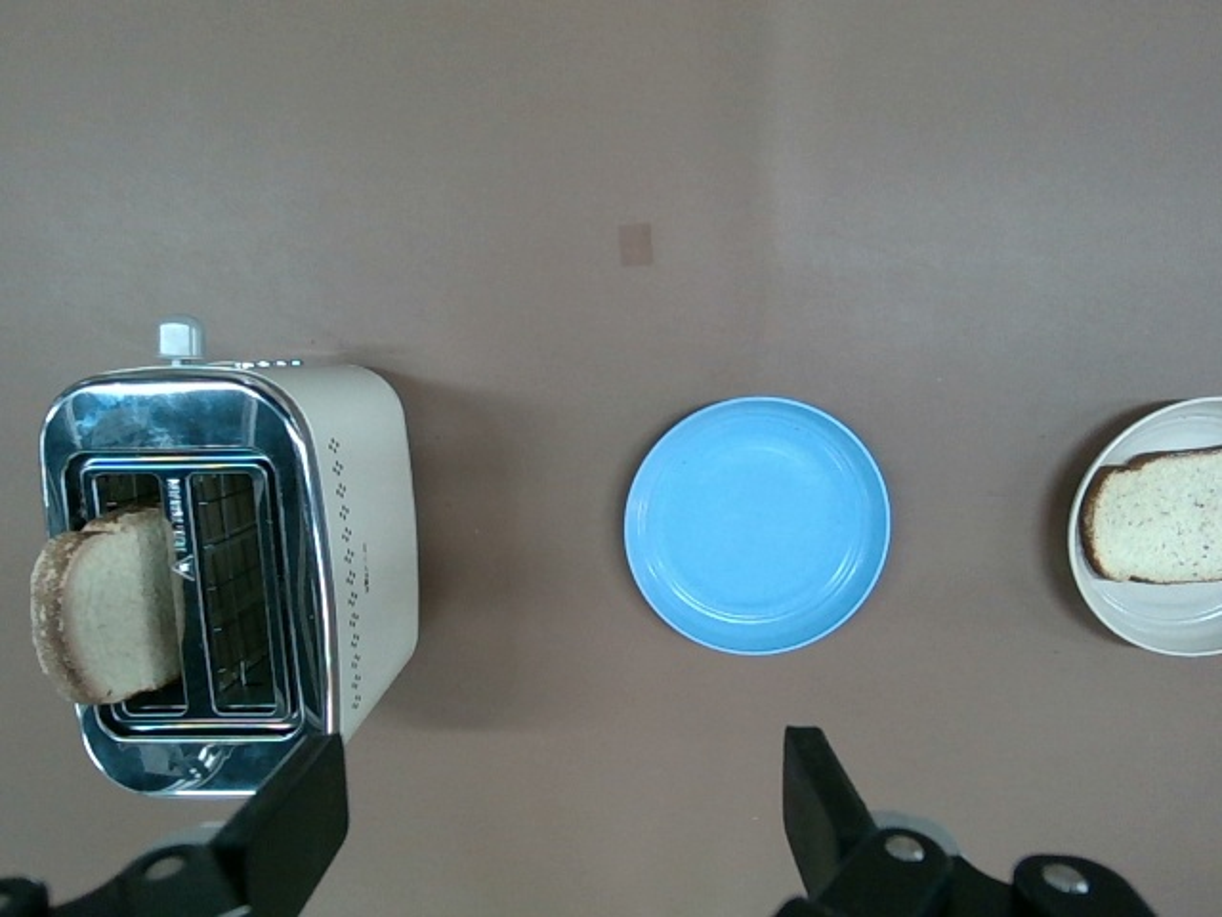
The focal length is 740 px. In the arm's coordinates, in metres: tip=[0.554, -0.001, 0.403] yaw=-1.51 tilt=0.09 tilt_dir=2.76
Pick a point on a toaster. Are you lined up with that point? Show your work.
Toaster: at (273, 463)
Spot straight below the gripper: (624, 456)
Gap right in the picture ≈ -0.181 m
Gap up in the picture ≈ 0.028 m
Picture right, in the arm's axes = (cos(yaw), sin(yaw)) = (cos(-1.51), sin(-1.51)) = (0.061, -0.998)
Picture up, in the arm's axes = (-sin(yaw), cos(yaw)) = (0.998, 0.061)
Move = gap right × picture right + gap up × picture up = -0.181 × (0.061, -0.998) + 0.028 × (0.998, 0.061) = (0.017, 0.182) m
Target = tip + move = (0.554, -0.001) + (0.017, 0.182) = (0.571, 0.181) m
Length of the move = √(0.017² + 0.182²) = 0.183 m
Lined up (within 0.02 m)? 0.183 ≥ 0.02, so no
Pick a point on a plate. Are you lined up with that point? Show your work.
Plate: at (757, 520)
Spot straight below the gripper: (624, 456)
Gap right in the picture ≈ 0.100 m
Gap up in the picture ≈ -0.050 m
Picture right, in the arm's axes = (cos(yaw), sin(yaw)) = (cos(-1.51), sin(-1.51)) = (0.061, -0.998)
Picture up, in the arm's axes = (-sin(yaw), cos(yaw)) = (0.998, 0.061)
Move = gap right × picture right + gap up × picture up = 0.100 × (0.061, -0.998) + (-0.050) × (0.998, 0.061) = (-0.044, -0.103) m
Target = tip + move = (0.554, -0.001) + (-0.044, -0.103) = (0.510, -0.104) m
Length of the move = √((-0.044)² + (-0.103)²) = 0.112 m
Lined up (within 0.02 m)? 0.112 ≥ 0.02, so no
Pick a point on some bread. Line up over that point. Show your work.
Bread: at (104, 587)
Spot straight below the gripper: (624, 456)
Gap right in the picture ≈ -0.265 m
Gap up in the picture ≈ -0.032 m
Picture right, in the arm's axes = (cos(yaw), sin(yaw)) = (cos(-1.51), sin(-1.51)) = (0.061, -0.998)
Picture up, in the arm's axes = (-sin(yaw), cos(yaw)) = (0.998, 0.061)
Move = gap right × picture right + gap up × picture up = -0.265 × (0.061, -0.998) + (-0.032) × (0.998, 0.061) = (-0.048, 0.263) m
Target = tip + move = (0.554, -0.001) + (-0.048, 0.263) = (0.506, 0.262) m
Length of the move = √((-0.048)² + 0.263²) = 0.267 m
Already lined up (within 0.02 m)? 0.267 ≥ 0.02, so no
